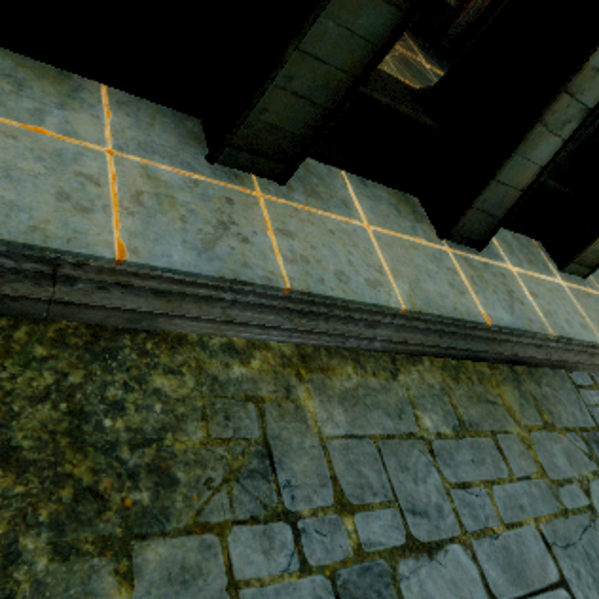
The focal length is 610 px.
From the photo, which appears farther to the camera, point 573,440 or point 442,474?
point 573,440

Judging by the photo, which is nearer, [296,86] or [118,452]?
[118,452]

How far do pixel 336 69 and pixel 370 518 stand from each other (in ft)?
9.72

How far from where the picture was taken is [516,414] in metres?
5.37

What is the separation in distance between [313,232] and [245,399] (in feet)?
5.00

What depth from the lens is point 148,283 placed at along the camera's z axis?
379cm

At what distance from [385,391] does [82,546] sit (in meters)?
2.26

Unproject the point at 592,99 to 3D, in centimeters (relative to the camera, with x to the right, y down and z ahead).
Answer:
(286, -194, 532)

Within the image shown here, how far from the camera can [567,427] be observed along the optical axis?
572 centimetres

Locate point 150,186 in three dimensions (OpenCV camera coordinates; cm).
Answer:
(-94, -76, 413)

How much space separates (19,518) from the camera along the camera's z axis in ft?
9.53

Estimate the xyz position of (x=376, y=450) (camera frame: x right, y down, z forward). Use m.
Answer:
(0.53, 0.96, 4.19)

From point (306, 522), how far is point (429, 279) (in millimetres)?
2526

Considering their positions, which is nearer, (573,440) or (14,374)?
(14,374)

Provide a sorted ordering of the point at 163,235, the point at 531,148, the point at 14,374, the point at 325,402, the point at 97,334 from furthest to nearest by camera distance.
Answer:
the point at 531,148, the point at 325,402, the point at 163,235, the point at 97,334, the point at 14,374

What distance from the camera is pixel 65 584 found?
9.34 ft

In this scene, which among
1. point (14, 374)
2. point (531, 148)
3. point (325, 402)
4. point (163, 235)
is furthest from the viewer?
point (531, 148)

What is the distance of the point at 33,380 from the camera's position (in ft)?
10.8

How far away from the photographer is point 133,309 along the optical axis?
3753mm

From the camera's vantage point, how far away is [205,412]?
12.0 feet

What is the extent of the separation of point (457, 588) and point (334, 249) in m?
2.43

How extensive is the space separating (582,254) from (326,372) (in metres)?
4.69

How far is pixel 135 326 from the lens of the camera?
377 cm
